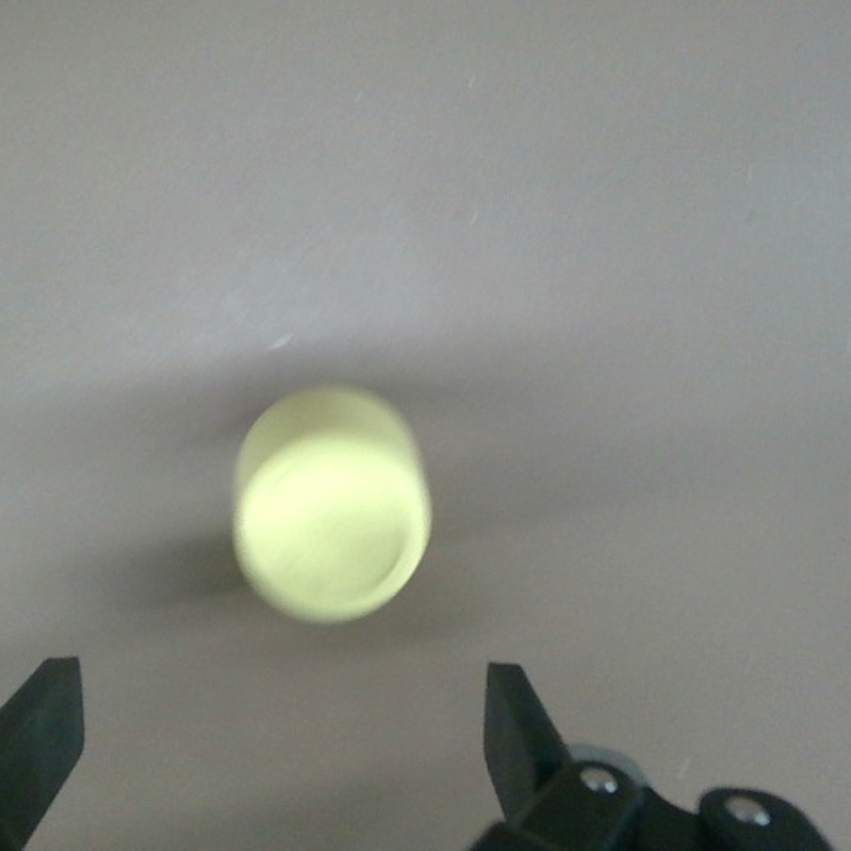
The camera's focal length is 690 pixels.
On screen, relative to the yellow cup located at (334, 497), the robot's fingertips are lower.
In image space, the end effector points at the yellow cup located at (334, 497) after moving up.
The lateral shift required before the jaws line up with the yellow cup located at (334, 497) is 1.1 cm right.
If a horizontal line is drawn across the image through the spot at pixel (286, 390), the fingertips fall below it.
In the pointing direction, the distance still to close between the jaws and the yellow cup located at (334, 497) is 4.0 cm.
